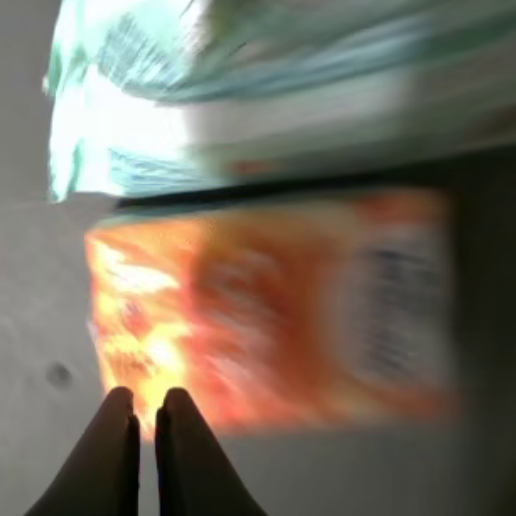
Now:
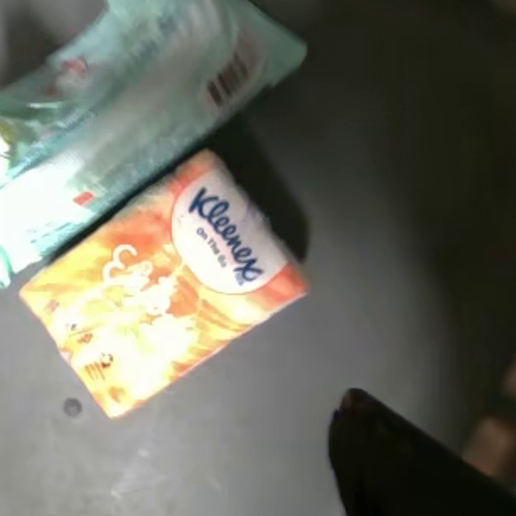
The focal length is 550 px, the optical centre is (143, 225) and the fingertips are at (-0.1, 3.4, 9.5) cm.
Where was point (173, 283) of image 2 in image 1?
[283, 325]
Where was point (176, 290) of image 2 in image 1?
[280, 335]
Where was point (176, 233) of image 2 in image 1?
[330, 273]
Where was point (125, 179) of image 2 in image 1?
[307, 166]
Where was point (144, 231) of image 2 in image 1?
[291, 248]
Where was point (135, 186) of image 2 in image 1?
[309, 177]
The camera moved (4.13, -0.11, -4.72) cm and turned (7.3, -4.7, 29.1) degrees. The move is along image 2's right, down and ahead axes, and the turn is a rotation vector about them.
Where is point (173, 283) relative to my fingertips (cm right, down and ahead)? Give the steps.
Match in image 1: (283, 325)
Lens distortion: small
Without the rotation = (283, 325) rotated by (-7.3, 4.7, -29.1) degrees = (385, 303)
Disparity in x = 385 - 173 = 212 px
Pixels from centre = 385 - 143 = 242 px
Depth = (focal length * move right - pixels from centre * move ahead) / disparity = (550 * 4.13 - 242 * (-4.72)) / 212 = (2271.5 - (-1142.24)) / 212 = 3413.74 / 212 = 16.1 cm
Right of the camera = (x - centre x) * depth / focal length = (173 - 143) * 16.1 / 550 = 0.9 cm
Down from the camera = (y - centre y) * depth / focal length = (283 - 225) * 16.1 / 550 = 1.7 cm
From the fingertips = (right, down, depth) - fingertips = (0.9, 1.7, 16.1) - (-0.1, 3.4, 9.5) = (1.0, -1.7, 6.6) cm
Between the fingers? no
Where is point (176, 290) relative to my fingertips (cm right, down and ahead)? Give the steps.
Match in image 1: (280, 335)
Lens distortion: small
Without the rotation = (280, 335) rotated by (-7.3, 4.7, -29.1) degrees = (388, 313)
Disparity in x = 388 - 176 = 212 px
Pixels from centre = 388 - 143 = 245 px
Depth = (focal length * move right - pixels from centre * move ahead) / disparity = (550 * 4.13 - 245 * (-4.72)) / 212 = (2271.5 - (-1156.4)) / 212 = 3427.9 / 212 = 16.2 cm
Right of the camera = (x - centre x) * depth / focal length = (176 - 143) * 16.2 / 550 = 1.0 cm
Down from the camera = (y - centre y) * depth / focal length = (290 - 225) * 16.2 / 550 = 1.9 cm
From the fingertips = (right, down, depth) - fingertips = (1.0, 1.9, 16.2) - (-0.1, 3.4, 9.5) = (1.1, -1.5, 6.7) cm
Between the fingers? no
